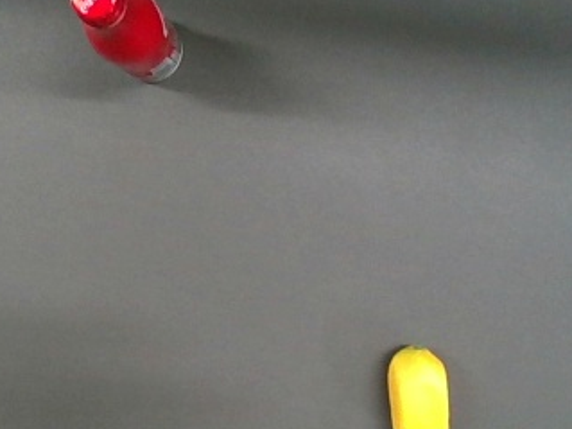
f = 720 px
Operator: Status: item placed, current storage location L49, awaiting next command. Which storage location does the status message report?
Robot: L49
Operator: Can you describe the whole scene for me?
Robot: A mostly empty, plain grey surface is seen from above. A shiny red bottle is at the upper left, casting a shadow, and a rounded yellow object is cut off by the bottom edge, right of centre.
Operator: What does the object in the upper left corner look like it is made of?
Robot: It looks like shiny metal or plastic.
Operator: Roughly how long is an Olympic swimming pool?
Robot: 50 metres
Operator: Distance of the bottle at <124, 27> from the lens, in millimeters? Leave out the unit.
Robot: 409
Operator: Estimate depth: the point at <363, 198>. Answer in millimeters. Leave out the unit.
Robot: 580
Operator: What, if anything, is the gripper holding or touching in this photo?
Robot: Nothing visible
